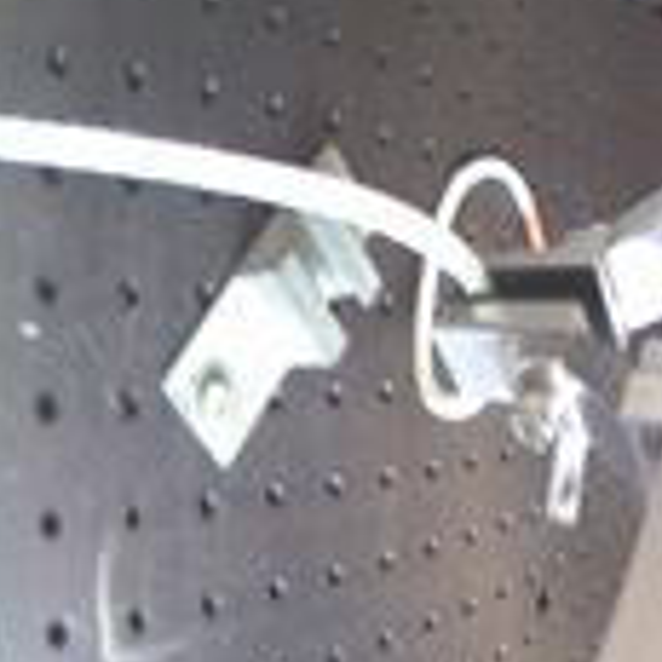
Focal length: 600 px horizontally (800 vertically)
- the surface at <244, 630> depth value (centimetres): 18.8
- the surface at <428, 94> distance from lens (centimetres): 24.5
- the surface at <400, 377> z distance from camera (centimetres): 23.1
